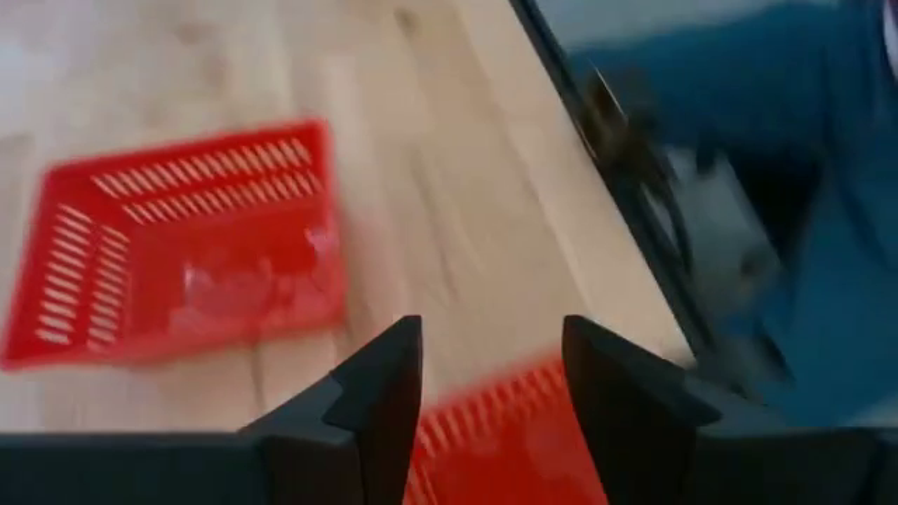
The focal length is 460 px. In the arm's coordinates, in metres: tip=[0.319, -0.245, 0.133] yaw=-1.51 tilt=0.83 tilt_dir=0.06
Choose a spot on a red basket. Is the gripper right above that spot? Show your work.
Red basket: at (183, 254)
Where the gripper would land: (474, 420)
Gap right in the image ≈ -0.177 m
Gap up in the image ≈ 0.096 m
Image right, in the arm's axes = (cos(yaw), sin(yaw)) = (cos(-1.51), sin(-1.51)) = (0.061, -0.998)
Image up, in the arm's axes = (-sin(yaw), cos(yaw)) = (0.998, 0.061)
Move = gap right × image right + gap up × image up = -0.177 × (0.061, -0.998) + 0.096 × (0.998, 0.061) = (0.085, 0.183) m
Goal = tip + move = (0.319, -0.245) + (0.085, 0.183) = (0.404, -0.062) m
Distance to move = √(0.085² + 0.183²) = 0.202 m
Lined up (within 0.02 m)? 0.202 ≥ 0.02, so no
